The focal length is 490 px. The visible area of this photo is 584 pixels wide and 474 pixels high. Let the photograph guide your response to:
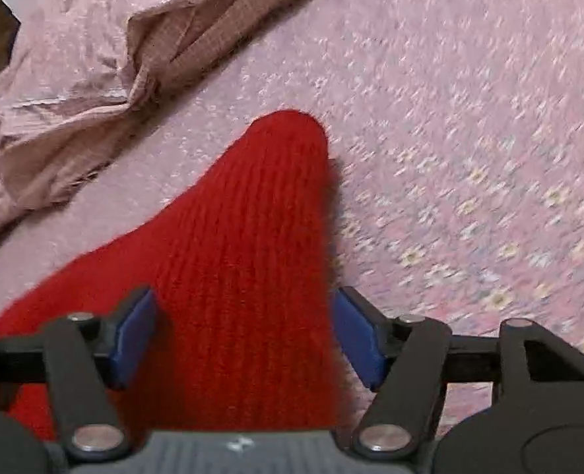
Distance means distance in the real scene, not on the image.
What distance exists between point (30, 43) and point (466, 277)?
1.237 metres

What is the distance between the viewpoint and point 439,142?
0.253m

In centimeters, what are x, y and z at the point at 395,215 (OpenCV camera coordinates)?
(5.2, -1.0, 24.1)

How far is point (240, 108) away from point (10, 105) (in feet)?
1.319

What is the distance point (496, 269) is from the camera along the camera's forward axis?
18.6 centimetres

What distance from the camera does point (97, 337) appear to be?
95mm

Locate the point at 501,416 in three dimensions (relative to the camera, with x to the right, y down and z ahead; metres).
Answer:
(0.030, 0.026, 0.062)

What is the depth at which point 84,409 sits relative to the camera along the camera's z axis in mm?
63

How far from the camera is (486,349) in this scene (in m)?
0.090

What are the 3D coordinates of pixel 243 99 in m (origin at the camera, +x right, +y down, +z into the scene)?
(-0.046, -0.133, 0.460)

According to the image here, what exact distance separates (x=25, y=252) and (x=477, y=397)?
25.75 inches

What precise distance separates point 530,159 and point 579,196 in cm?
3.6

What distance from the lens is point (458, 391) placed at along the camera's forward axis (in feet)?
0.498

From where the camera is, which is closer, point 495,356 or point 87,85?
point 495,356

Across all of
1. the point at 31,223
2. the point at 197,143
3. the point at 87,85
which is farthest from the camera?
the point at 31,223

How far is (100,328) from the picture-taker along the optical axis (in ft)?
0.321

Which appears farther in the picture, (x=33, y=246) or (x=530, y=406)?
(x=33, y=246)

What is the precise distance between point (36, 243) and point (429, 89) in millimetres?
559

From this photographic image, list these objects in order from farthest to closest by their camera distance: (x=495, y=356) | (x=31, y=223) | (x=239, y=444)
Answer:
(x=31, y=223), (x=495, y=356), (x=239, y=444)

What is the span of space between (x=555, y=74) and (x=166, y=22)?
440mm

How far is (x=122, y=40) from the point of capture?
0.580 meters

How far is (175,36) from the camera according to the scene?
0.527m

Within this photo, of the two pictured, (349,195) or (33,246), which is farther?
(33,246)
